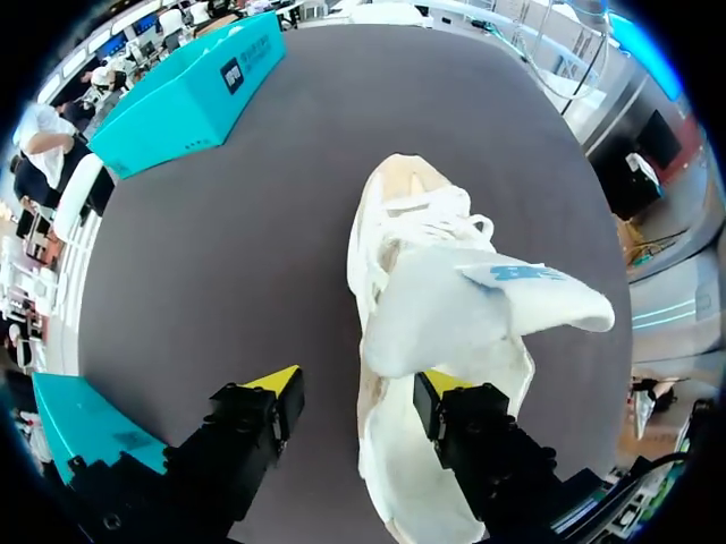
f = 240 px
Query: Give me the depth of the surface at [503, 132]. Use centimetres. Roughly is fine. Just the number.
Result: 26
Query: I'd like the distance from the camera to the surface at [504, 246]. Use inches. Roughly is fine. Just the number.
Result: 9
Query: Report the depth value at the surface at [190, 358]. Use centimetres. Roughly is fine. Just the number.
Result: 19
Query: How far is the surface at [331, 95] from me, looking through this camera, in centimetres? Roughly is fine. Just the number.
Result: 29
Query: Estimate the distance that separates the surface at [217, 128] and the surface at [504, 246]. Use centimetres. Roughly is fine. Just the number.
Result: 39
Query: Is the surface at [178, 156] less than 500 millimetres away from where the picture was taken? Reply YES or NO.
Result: YES
